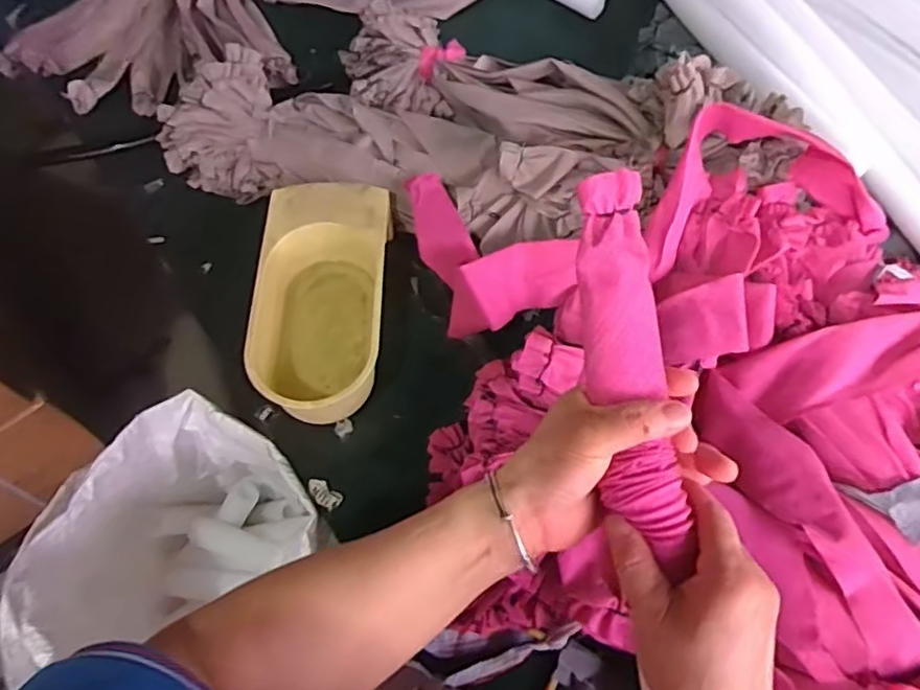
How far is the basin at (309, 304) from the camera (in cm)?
79.0
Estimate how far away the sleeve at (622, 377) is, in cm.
39.0
